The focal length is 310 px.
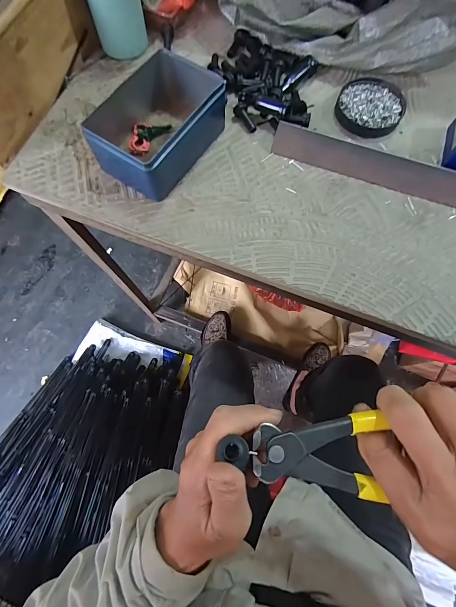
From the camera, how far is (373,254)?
35.1 cm

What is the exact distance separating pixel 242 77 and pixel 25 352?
3.878ft

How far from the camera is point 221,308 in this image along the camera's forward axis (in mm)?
1061

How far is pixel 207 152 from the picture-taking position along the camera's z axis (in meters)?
0.39

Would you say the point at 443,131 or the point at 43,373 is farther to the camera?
the point at 43,373

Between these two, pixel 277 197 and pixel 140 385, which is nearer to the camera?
pixel 277 197

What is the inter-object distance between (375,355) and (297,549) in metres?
0.90

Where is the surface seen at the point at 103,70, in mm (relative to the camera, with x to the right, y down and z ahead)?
(-174, -324, 432)

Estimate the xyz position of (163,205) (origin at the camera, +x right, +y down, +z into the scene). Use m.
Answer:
(-0.076, -0.115, 0.366)

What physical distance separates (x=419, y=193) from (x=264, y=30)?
0.32 meters

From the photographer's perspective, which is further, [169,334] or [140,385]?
[169,334]

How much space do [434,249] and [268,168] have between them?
216mm

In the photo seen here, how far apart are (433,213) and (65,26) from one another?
1.670ft

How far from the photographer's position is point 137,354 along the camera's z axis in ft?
3.65

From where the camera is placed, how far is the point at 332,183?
0.38 m

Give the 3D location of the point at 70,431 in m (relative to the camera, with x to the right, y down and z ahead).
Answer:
(-0.476, 0.386, 0.939)

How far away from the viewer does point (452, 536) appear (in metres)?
0.15

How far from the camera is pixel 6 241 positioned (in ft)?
4.23

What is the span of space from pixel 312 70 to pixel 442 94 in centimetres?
18.2

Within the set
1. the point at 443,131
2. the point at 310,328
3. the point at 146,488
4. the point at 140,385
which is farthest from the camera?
the point at 310,328

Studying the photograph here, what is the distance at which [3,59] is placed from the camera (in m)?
0.33

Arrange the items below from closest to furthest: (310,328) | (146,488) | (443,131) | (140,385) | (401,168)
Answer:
1. (146,488)
2. (401,168)
3. (443,131)
4. (140,385)
5. (310,328)

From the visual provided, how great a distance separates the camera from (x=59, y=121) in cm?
40.3
